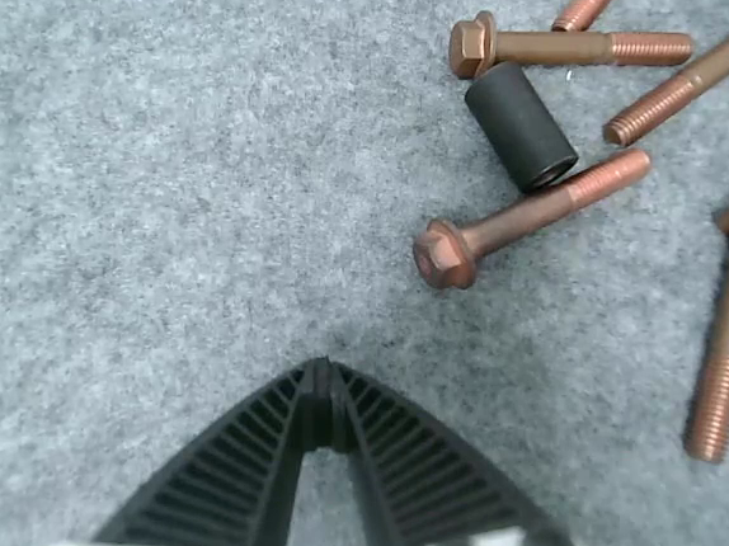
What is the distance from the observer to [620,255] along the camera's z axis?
165mm

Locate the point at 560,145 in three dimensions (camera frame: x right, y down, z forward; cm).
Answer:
(5.4, -3.5, 15.7)

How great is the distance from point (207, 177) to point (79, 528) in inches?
3.87

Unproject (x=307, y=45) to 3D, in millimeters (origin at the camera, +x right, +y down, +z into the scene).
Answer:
(-18, -72, 183)

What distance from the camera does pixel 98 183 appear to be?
0.17 meters

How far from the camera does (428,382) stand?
0.505 ft

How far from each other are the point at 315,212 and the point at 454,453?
0.299 ft

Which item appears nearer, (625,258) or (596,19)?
(625,258)

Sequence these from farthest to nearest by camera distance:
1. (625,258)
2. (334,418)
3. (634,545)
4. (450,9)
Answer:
(450,9), (625,258), (634,545), (334,418)

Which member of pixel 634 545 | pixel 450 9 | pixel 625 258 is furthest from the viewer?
pixel 450 9

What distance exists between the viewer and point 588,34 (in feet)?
0.57

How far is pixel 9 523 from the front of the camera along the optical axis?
0.14m

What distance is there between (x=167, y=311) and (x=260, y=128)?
2.41 inches

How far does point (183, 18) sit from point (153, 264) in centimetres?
8.2

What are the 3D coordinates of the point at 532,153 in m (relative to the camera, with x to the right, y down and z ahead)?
(0.046, -0.033, 0.157)

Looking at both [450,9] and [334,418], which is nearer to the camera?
[334,418]

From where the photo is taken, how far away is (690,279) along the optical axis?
0.16 meters

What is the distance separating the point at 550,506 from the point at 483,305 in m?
0.05

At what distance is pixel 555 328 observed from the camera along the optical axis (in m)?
0.16

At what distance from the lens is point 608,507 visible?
5.76 inches

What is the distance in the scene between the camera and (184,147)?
171 mm

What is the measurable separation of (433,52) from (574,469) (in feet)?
0.42

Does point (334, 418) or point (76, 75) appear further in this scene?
point (76, 75)
